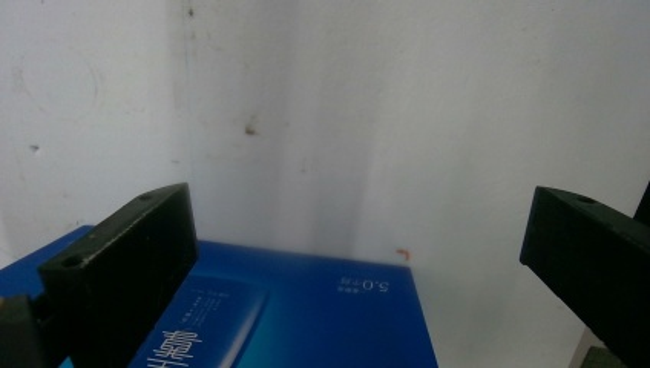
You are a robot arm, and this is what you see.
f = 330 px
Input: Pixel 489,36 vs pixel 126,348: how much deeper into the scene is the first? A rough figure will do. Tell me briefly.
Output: Roughly 0.12m.
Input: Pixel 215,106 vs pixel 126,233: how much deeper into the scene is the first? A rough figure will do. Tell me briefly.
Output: Roughly 0.15m.
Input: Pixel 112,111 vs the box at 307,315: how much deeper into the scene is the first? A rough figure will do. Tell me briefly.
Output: Roughly 0.03m.
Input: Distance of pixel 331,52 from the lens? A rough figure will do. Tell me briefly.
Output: Roughly 0.20m.
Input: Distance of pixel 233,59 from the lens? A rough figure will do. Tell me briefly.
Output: Somewhere near 0.20m.
